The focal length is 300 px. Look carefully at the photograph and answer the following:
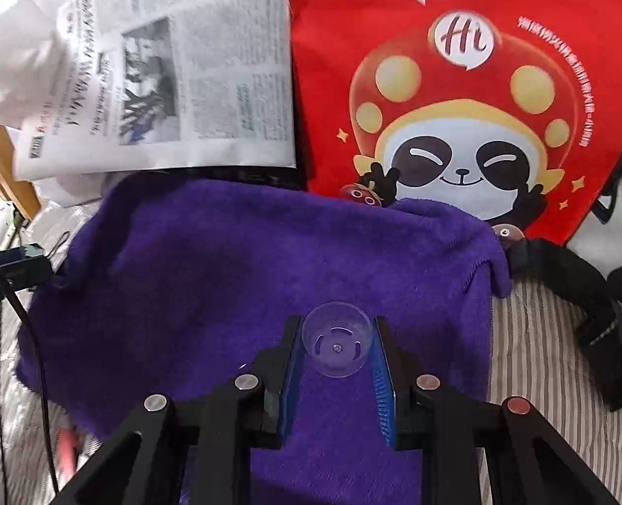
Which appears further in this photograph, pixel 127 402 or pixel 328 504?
pixel 127 402

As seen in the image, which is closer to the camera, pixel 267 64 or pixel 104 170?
pixel 267 64

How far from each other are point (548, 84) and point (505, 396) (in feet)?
0.626

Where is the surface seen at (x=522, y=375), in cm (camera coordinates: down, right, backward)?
(8.3, 13.8, -15.2)

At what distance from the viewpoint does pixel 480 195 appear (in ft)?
0.593

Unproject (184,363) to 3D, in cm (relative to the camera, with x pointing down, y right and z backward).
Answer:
(7.3, -8.6, -17.9)

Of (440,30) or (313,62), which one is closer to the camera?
(440,30)

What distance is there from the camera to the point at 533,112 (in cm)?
12.5

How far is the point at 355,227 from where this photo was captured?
20.8cm

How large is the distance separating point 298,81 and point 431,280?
158 mm

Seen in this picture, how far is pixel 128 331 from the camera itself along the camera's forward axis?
0.643 ft

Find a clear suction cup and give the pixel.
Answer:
(337, 347)

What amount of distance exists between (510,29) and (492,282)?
160 mm

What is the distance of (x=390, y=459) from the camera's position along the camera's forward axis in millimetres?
133

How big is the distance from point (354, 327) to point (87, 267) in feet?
0.783

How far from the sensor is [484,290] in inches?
6.18

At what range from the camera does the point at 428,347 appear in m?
0.171

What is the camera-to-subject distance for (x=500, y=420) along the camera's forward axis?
5.8cm
